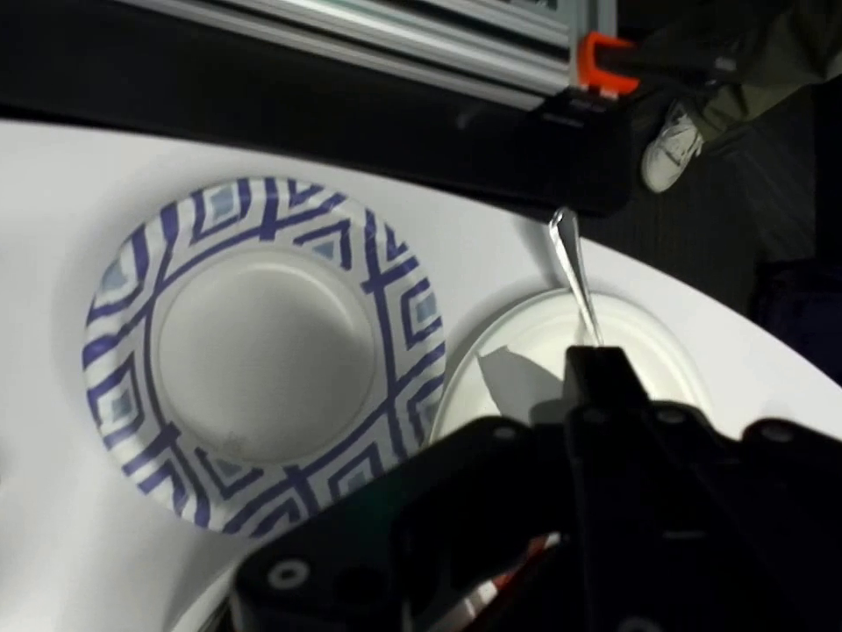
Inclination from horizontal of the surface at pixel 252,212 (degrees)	62
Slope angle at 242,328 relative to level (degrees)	2
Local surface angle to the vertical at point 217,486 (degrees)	25
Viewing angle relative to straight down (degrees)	26
